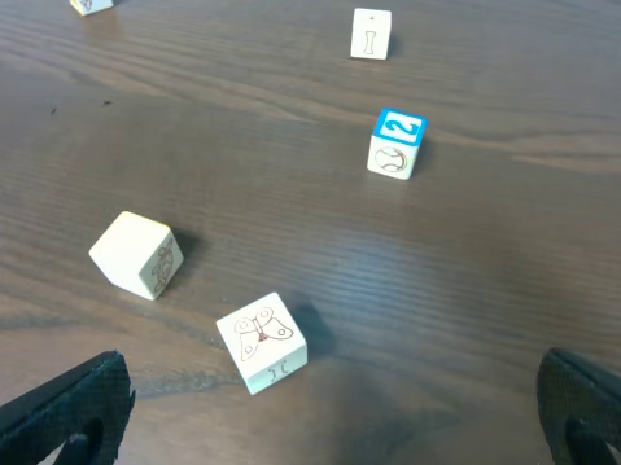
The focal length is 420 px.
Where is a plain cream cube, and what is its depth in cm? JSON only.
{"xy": [138, 253], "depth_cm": 20.1}
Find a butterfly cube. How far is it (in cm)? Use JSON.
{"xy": [262, 341], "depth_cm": 18.1}
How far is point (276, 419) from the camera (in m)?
0.19
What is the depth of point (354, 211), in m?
0.26
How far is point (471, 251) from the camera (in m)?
0.24
